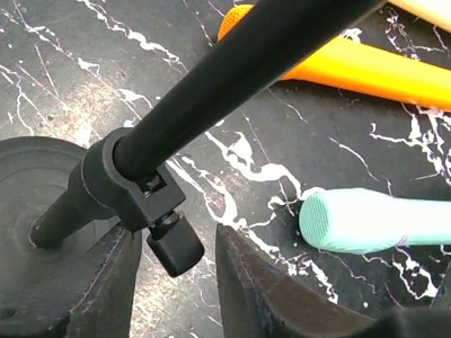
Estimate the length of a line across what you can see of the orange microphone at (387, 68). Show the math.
Actual size ≈ 3.3 cm
Opposite edges: (382, 97), (391, 53)
Apparent size = sqrt((391 - 382)^2 + (97 - 53)^2) = 45 px
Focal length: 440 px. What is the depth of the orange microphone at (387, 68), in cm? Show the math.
Distance = focal length * actual size / apparent size = 440 * 3.3 / 45 = 32.3 cm
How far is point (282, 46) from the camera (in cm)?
6.6
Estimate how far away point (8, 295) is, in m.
0.237
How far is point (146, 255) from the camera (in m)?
0.279
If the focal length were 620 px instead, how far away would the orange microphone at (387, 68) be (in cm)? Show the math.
Distance = focal length * actual size / apparent size = 620 * 3.3 / 45 = 45.5 cm
